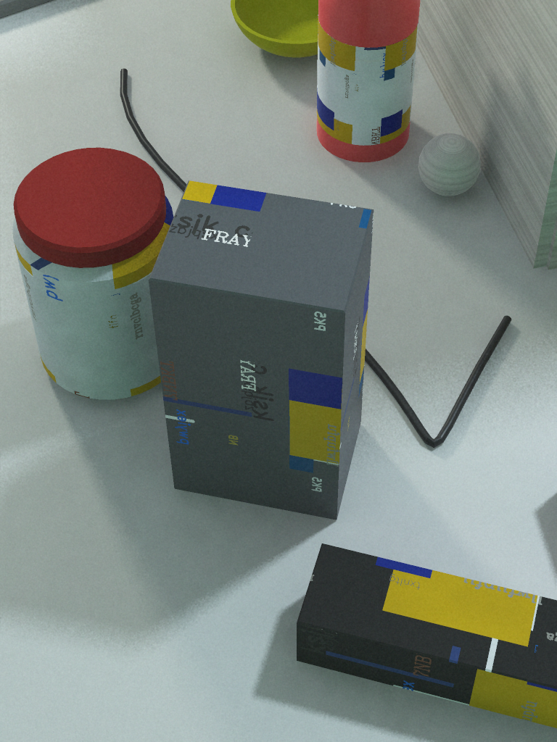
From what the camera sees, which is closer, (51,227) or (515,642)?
(515,642)

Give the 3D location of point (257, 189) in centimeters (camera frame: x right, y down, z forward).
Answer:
(-1.4, -11.9, 89.3)

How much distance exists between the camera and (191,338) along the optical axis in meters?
0.640

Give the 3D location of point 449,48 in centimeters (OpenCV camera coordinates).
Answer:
(11.4, -21.6, 91.6)

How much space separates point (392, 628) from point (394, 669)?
0.024 metres

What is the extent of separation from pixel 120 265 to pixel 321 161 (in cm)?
24.9

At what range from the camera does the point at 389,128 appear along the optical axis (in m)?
0.891

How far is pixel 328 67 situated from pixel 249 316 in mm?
299

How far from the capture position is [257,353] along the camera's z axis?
25.10 inches

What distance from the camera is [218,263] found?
62.0 cm

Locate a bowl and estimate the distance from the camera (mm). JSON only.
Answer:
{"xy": [279, 25], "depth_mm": 996}

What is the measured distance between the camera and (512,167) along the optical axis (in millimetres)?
845

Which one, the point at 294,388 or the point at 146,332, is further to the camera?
the point at 146,332

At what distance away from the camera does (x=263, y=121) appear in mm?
936

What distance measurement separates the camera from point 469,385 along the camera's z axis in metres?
0.782

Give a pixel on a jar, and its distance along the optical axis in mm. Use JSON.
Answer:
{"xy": [93, 268], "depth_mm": 700}

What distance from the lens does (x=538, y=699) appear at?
25.15 inches

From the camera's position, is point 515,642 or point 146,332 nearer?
point 515,642

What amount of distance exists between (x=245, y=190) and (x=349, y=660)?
0.761 feet
